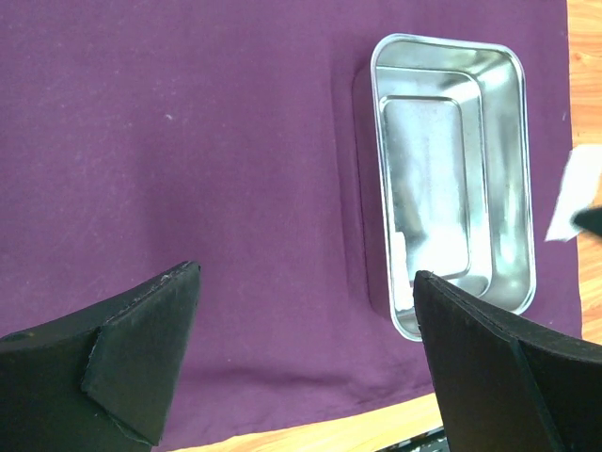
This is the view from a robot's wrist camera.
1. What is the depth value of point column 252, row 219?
Close to 28.4 cm.
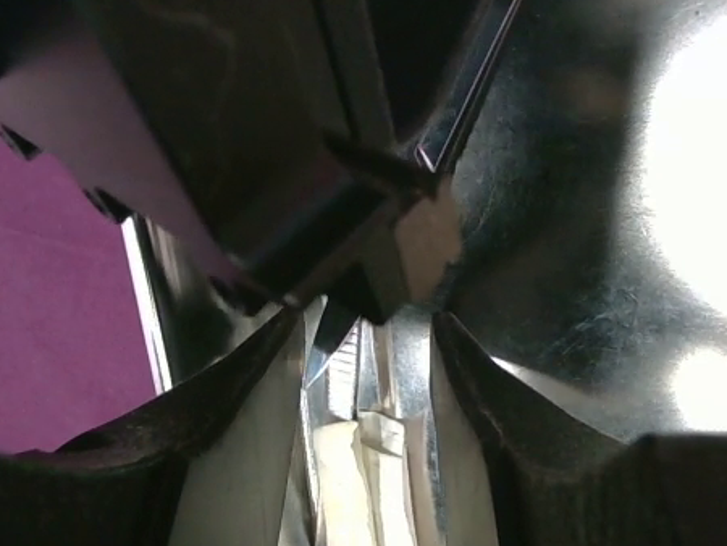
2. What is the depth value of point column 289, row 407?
Close to 13.1 cm.
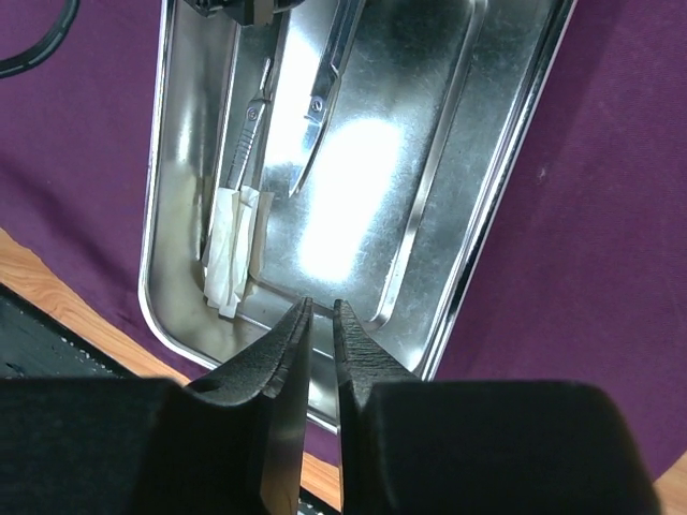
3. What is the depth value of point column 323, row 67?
Close to 20.2 cm.
